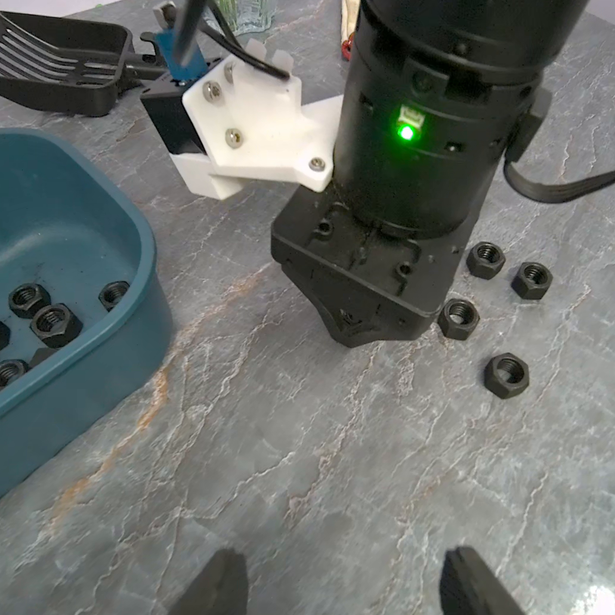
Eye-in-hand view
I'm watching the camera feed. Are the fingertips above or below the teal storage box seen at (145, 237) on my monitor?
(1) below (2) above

1

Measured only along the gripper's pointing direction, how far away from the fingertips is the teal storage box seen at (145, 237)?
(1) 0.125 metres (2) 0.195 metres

1

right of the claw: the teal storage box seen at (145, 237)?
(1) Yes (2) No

2

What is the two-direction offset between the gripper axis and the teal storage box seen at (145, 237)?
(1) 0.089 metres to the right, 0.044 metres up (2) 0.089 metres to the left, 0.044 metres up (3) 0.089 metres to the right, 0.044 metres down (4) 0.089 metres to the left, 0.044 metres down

2

